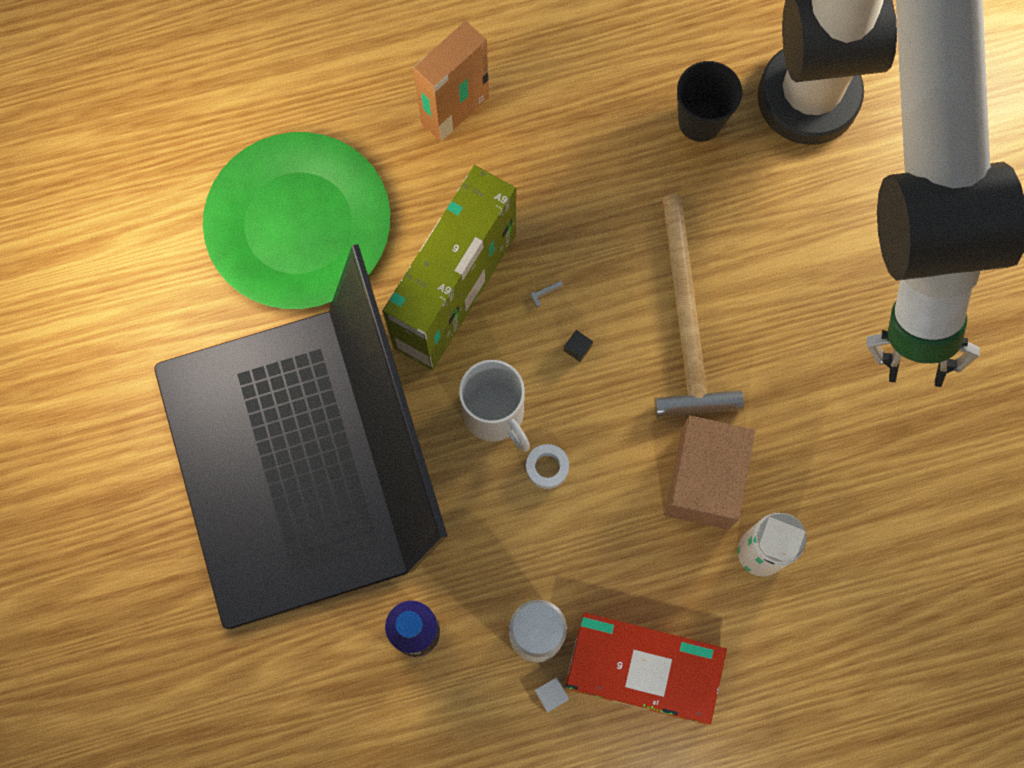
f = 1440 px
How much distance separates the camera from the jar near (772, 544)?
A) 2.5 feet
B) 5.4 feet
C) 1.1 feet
B
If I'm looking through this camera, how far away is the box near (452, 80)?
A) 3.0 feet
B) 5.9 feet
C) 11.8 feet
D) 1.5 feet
B
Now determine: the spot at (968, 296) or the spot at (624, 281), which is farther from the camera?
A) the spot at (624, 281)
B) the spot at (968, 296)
A
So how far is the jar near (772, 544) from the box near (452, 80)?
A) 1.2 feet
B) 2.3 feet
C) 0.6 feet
B
